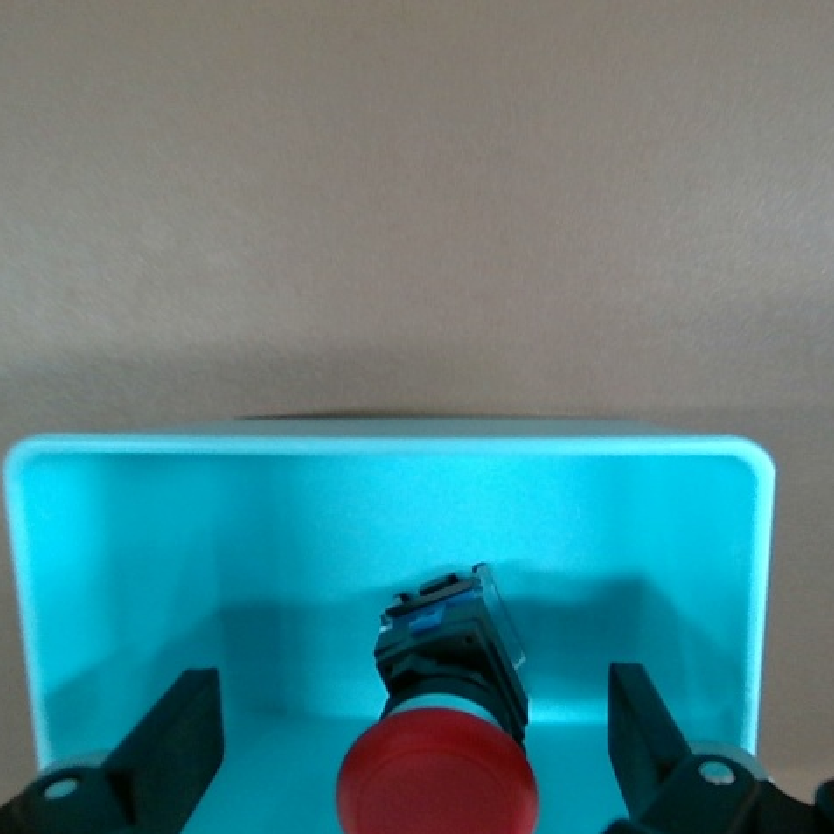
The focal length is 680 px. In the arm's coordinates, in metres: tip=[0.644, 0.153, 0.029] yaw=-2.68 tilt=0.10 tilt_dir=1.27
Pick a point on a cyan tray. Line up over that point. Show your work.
Cyan tray: at (385, 507)
Where the gripper would land: (417, 683)
Offset right in the picture ≈ -0.014 m
Offset up in the picture ≈ 0.033 m
Picture right, in the arm's axes = (cos(yaw), sin(yaw)) = (cos(-2.68), sin(-2.68)) = (-0.895, -0.445)
Picture up, in the arm's axes = (-sin(yaw), cos(yaw)) = (0.445, -0.895)
Move = offset right · picture right + offset up · picture up = -0.014 · (-0.895, -0.445) + 0.033 · (0.445, -0.895) = (0.027, -0.023) m
Target = tip + move = (0.644, 0.153) + (0.027, -0.023) = (0.671, 0.130) m
Length of the move = √(0.027² + (-0.023)²) = 0.035 m
Lined up before moving (within 0.02 m)? 0.035 ≥ 0.02, so no
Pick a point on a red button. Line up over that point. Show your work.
Red button: at (436, 785)
Where the gripper would land: (417, 683)
Offset right in the picture ≈ 0.009 m
Offset up in the picture ≈ 0.002 m
Picture right, in the arm's axes = (cos(yaw), sin(yaw)) = (cos(-2.68), sin(-2.68)) = (-0.895, -0.445)
Picture up, in the arm's axes = (-sin(yaw), cos(yaw)) = (0.445, -0.895)
Move = offset right · picture right + offset up · picture up = 0.009 · (-0.895, -0.445) + 0.002 · (0.445, -0.895) = (-0.007, -0.006) m
Target = tip + move = (0.644, 0.153) + (-0.007, -0.006) = (0.637, 0.147) m
Length of the move = √((-0.007)² + (-0.006)²) = 0.009 m
Lined up before moving (within 0.02 m)? 0.009 < 0.02, so yes
